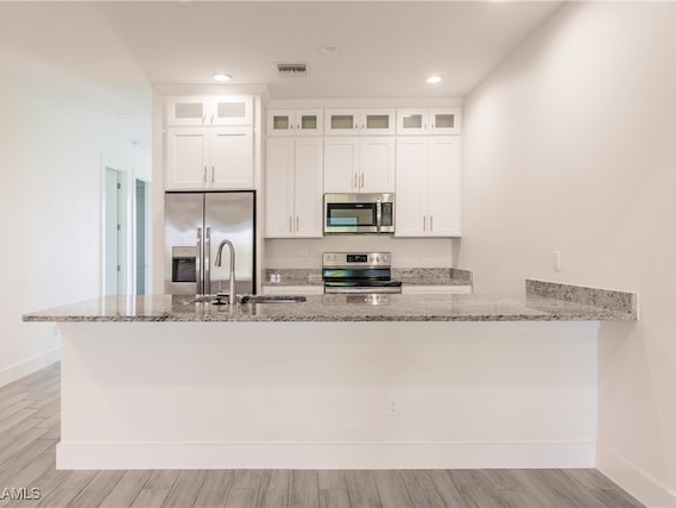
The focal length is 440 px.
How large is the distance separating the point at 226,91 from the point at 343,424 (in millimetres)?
3063

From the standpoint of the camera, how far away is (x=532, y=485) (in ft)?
7.28

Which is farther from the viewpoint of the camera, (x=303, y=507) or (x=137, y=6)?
(x=137, y=6)

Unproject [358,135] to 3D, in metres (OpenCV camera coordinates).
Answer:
(0.20, -1.19, 4.37)

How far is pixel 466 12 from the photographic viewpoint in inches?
106

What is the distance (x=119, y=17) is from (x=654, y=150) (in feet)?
10.1

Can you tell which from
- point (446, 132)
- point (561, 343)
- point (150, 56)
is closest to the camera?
point (561, 343)

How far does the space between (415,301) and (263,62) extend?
7.43ft

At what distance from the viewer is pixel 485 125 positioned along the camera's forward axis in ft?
12.4

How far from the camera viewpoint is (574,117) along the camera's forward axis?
248 cm

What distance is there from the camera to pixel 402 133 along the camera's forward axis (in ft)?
14.3

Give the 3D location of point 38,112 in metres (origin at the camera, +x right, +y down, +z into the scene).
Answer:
(-2.97, -1.40, 4.33)

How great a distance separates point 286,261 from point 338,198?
3.12 ft

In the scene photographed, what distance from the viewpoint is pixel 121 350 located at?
93.6 inches

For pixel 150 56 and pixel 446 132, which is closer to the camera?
pixel 150 56

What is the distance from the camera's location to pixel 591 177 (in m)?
2.35

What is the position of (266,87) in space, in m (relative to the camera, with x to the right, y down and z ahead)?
(-0.65, -1.51, 3.96)

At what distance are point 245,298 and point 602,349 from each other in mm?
2045

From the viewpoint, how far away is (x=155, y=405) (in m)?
2.38

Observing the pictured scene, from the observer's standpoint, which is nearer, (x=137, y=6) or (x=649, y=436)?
(x=649, y=436)

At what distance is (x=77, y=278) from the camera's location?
4972 mm

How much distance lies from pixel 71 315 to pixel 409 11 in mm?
2533

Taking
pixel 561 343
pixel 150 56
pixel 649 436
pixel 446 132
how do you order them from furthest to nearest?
pixel 446 132 > pixel 150 56 > pixel 561 343 > pixel 649 436
